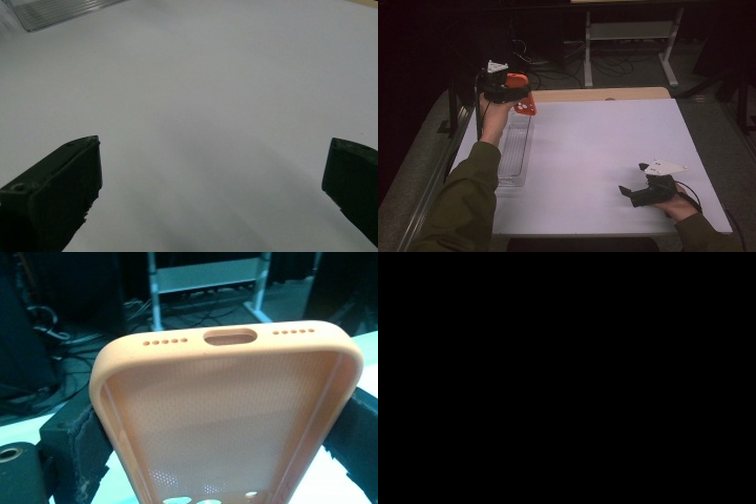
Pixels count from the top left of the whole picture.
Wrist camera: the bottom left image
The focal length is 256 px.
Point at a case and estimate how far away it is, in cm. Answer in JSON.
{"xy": [224, 423], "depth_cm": 8.5}
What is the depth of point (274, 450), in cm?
9.9
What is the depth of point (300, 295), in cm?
206.7
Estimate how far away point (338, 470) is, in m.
0.30
